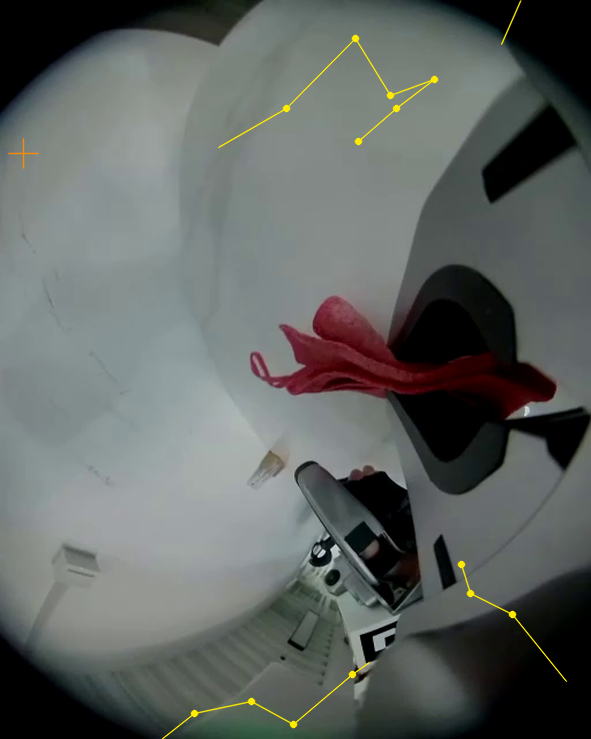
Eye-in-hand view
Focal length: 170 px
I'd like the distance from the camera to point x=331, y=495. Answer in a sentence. The camera is 4.7 in from point x=331, y=495.
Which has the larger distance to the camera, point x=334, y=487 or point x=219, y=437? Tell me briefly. point x=219, y=437
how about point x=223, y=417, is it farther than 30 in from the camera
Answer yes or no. no
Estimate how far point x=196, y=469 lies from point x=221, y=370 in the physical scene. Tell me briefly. About 10.2 in, straight-line.
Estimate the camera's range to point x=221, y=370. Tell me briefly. Looks like 14.9 in.
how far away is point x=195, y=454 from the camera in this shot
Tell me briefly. Maybe 14.1 in.
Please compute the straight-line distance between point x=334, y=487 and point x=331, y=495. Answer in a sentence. It's about 0.3 in.
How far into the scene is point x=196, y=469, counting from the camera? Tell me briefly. 14.4 in.
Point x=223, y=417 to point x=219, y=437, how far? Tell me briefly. Just about 2.2 in.
